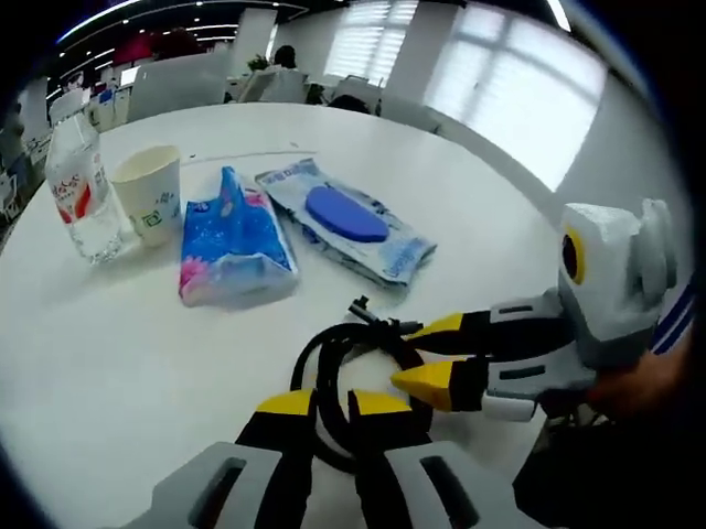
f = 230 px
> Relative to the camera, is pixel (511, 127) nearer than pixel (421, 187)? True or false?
False.
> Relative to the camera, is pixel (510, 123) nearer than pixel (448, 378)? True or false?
False.
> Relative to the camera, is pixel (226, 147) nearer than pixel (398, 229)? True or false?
False.
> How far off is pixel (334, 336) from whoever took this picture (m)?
Roughly 0.171 metres.
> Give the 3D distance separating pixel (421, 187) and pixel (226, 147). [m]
Roughly 0.391 metres.
